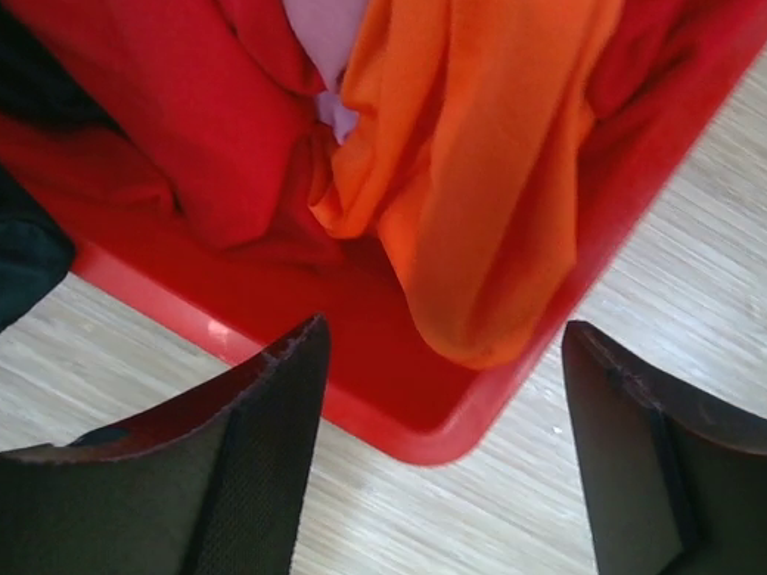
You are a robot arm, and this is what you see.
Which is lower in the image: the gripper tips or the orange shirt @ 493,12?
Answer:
The gripper tips.
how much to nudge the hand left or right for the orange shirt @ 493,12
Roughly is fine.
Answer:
Right: 10 mm.
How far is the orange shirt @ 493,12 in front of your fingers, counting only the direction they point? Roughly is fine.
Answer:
29 mm.
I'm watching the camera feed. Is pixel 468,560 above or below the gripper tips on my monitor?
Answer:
Below.
